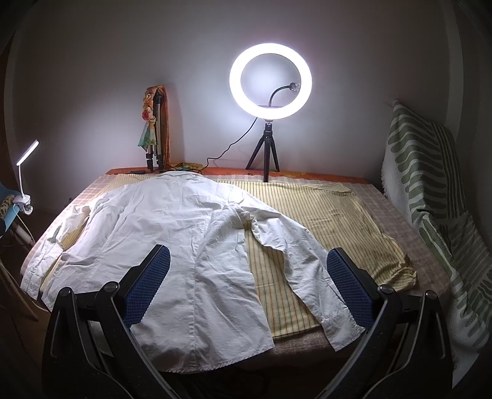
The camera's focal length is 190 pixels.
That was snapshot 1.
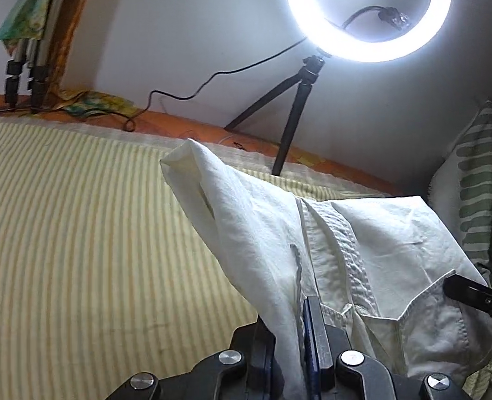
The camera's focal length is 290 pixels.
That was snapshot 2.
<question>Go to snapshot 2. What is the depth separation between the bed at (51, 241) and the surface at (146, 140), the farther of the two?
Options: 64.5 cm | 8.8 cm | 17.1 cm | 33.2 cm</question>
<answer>17.1 cm</answer>
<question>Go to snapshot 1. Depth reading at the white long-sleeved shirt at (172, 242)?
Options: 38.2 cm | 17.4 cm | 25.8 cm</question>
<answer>38.2 cm</answer>
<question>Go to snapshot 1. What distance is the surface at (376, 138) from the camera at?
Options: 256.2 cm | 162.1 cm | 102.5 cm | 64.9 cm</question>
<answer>64.9 cm</answer>
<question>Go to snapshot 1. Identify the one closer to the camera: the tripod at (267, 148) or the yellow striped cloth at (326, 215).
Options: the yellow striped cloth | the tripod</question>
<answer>the yellow striped cloth</answer>
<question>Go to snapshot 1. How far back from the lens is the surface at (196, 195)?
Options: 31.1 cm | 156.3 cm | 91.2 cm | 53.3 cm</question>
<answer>53.3 cm</answer>
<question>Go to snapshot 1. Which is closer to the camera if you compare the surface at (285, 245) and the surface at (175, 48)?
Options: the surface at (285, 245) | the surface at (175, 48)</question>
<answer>the surface at (285, 245)</answer>
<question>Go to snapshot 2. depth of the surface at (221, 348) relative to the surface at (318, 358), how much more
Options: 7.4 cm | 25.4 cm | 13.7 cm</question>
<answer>13.7 cm</answer>
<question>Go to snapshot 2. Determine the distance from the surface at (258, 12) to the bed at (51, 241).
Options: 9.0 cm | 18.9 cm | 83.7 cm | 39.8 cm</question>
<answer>39.8 cm</answer>
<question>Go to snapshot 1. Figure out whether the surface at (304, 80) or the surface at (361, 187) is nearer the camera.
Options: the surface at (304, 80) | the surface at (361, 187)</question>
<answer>the surface at (304, 80)</answer>
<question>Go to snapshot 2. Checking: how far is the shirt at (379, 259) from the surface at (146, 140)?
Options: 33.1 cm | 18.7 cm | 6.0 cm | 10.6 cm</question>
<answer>33.1 cm</answer>
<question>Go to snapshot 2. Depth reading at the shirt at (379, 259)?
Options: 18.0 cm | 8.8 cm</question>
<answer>18.0 cm</answer>
